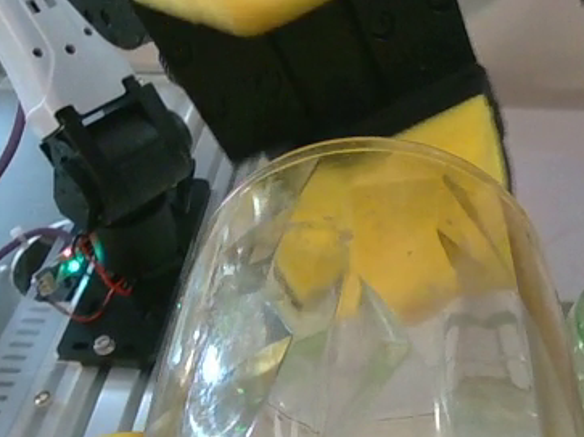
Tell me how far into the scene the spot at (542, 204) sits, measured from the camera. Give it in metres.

0.537 metres

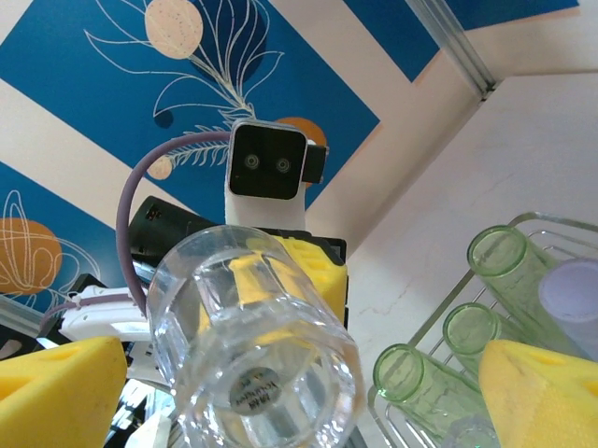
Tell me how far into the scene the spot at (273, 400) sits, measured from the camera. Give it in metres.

0.087 metres

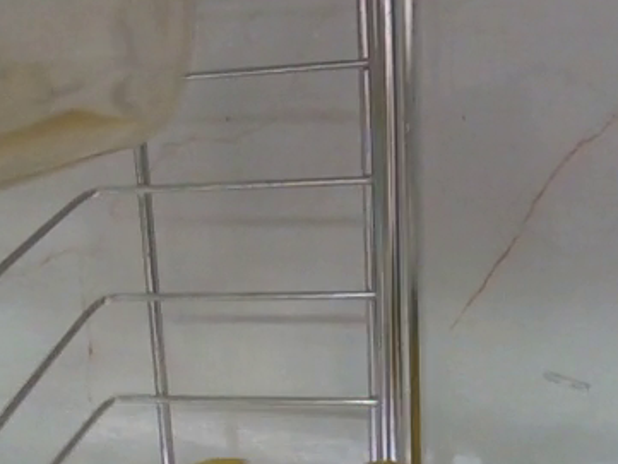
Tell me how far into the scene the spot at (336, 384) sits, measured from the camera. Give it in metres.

0.210 metres

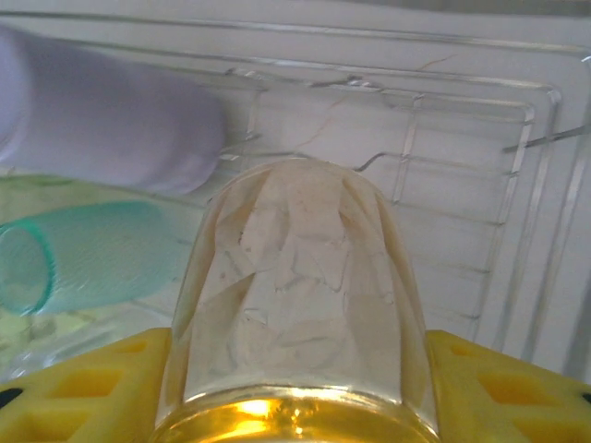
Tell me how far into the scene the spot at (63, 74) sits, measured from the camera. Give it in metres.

0.158 metres

